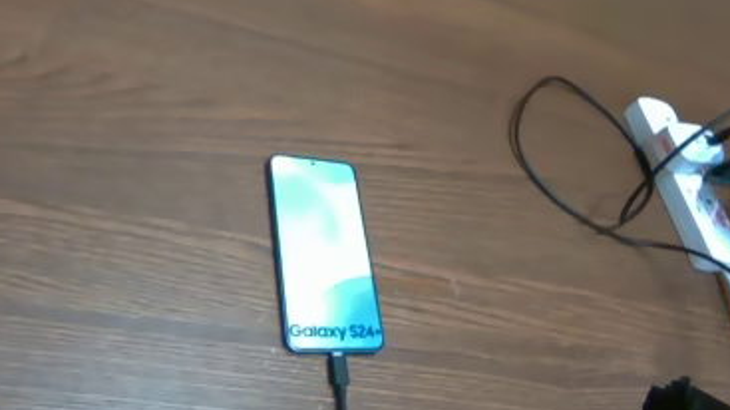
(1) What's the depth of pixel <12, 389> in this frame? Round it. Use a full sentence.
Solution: The camera is separated from pixel <12, 389> by 0.35 metres.
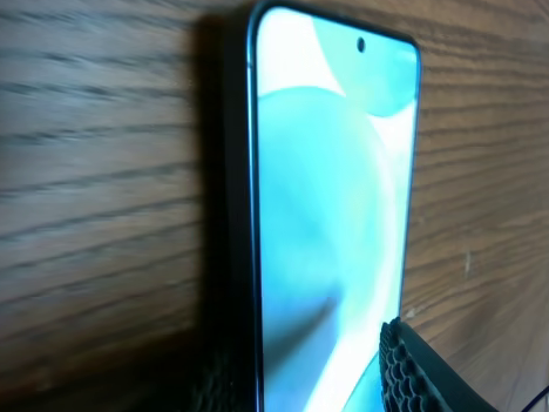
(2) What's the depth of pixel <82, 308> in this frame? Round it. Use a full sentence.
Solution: The camera is separated from pixel <82, 308> by 0.07 metres.
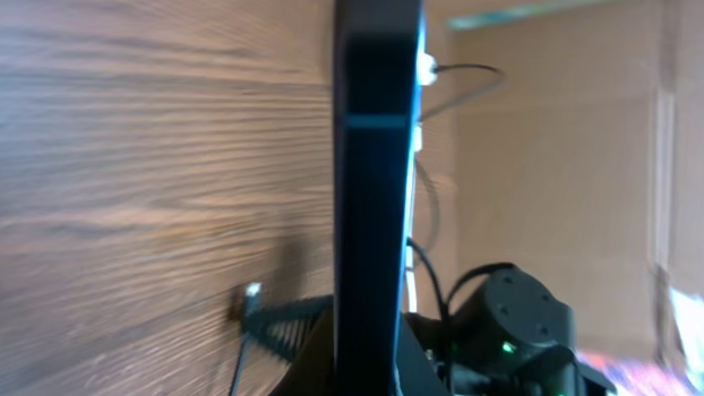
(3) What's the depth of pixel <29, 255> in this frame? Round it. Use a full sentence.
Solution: The camera is separated from pixel <29, 255> by 0.18 metres.
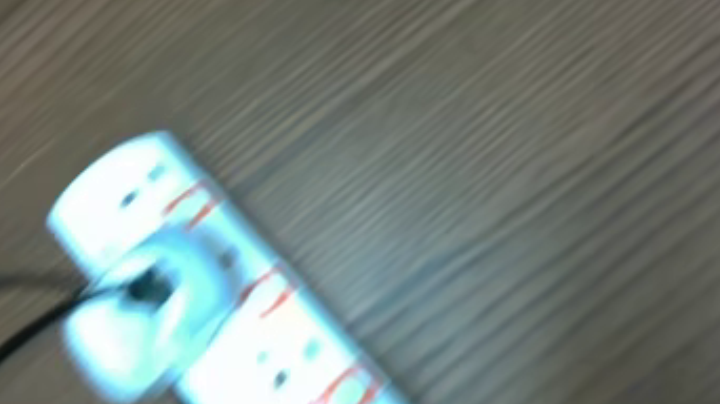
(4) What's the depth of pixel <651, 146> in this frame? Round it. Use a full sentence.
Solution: The camera is separated from pixel <651, 146> by 0.31 metres.
